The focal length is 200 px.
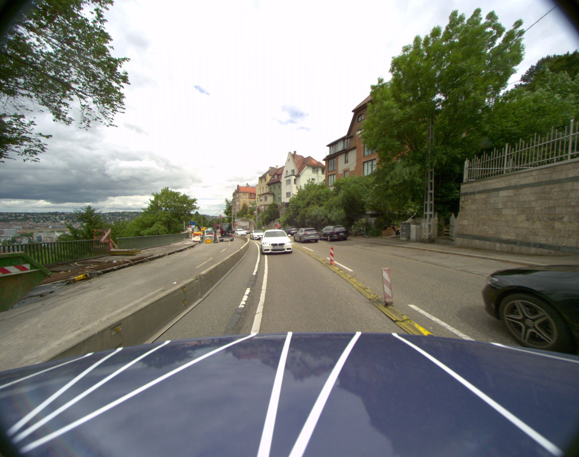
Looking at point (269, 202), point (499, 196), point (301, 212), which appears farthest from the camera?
point (269, 202)

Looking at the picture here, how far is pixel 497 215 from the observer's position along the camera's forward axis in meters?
8.85

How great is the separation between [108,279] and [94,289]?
1.47m

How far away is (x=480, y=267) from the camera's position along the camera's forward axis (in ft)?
22.6

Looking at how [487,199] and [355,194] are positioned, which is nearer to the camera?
[487,199]

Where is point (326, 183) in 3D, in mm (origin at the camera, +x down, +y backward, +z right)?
(-10473, -44642, 7966)

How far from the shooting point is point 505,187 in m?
8.47

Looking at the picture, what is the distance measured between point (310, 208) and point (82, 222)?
34.0 metres

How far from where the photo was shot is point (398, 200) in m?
13.8

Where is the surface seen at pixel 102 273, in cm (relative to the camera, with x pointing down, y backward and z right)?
(176, -842, -779)

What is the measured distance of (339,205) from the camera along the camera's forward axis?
2682 centimetres

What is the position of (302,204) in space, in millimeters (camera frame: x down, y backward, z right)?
(-4576, -35424, 2069)

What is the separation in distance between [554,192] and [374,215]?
1748 cm

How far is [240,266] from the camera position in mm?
9261

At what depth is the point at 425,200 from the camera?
13426 mm

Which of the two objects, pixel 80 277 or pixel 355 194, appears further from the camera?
pixel 355 194

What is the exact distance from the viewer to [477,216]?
991 centimetres

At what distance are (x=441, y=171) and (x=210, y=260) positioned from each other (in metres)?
14.7

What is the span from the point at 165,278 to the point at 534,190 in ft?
45.2

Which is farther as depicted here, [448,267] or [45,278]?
[448,267]

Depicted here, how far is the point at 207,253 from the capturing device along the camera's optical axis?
49.5ft

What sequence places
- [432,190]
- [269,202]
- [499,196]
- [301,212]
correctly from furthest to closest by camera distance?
[269,202]
[301,212]
[432,190]
[499,196]

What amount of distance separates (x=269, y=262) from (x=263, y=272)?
2.34 meters
